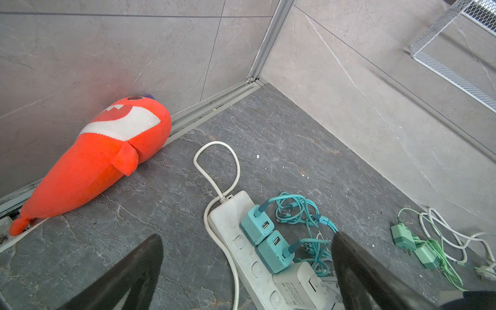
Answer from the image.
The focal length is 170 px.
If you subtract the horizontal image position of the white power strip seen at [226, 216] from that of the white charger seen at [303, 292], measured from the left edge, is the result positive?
yes

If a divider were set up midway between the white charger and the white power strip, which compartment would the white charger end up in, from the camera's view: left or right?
right

